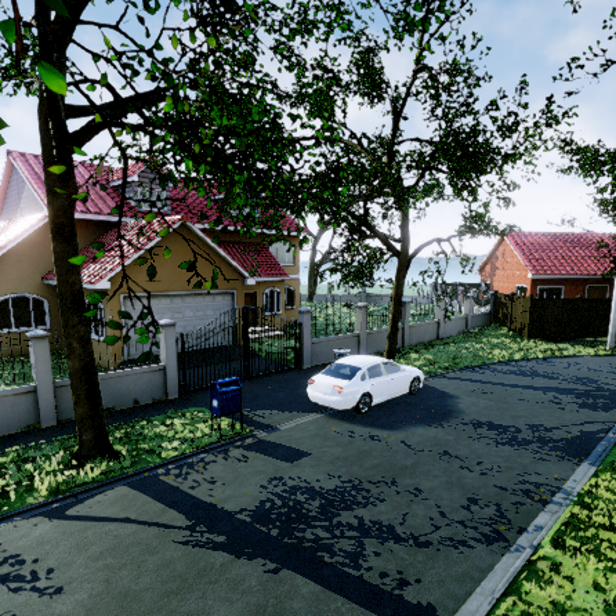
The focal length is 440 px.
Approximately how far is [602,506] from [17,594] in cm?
934

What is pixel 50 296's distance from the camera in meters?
21.4

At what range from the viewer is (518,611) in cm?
518

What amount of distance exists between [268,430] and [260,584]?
592 cm

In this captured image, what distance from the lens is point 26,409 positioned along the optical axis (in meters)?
11.8

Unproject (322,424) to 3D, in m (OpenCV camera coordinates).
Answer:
(0.45, 3.29, 12.08)

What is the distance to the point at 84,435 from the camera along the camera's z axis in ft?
32.4

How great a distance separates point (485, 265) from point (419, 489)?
35009 mm

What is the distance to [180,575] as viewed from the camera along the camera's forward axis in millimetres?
6167

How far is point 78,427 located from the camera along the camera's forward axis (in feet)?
32.6

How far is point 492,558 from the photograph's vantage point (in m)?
6.23

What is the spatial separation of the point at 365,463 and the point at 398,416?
3.38 m

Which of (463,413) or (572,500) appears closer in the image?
(572,500)

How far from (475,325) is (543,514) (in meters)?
23.3

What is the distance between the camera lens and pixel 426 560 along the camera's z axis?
6.25 metres

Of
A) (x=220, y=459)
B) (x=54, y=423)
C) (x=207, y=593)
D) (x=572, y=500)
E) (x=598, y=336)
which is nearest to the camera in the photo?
(x=207, y=593)

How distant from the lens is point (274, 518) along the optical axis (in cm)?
750

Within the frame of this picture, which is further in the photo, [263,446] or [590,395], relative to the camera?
[590,395]

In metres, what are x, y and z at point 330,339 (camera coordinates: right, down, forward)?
(1.09, 1.46, 19.44)

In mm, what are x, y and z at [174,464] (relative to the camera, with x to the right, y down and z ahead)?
(-2898, 3512, 9833)

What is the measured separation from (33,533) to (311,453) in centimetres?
533

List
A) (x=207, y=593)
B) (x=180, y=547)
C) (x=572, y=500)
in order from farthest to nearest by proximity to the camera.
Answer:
(x=572, y=500), (x=180, y=547), (x=207, y=593)

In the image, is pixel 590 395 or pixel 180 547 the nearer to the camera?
pixel 180 547
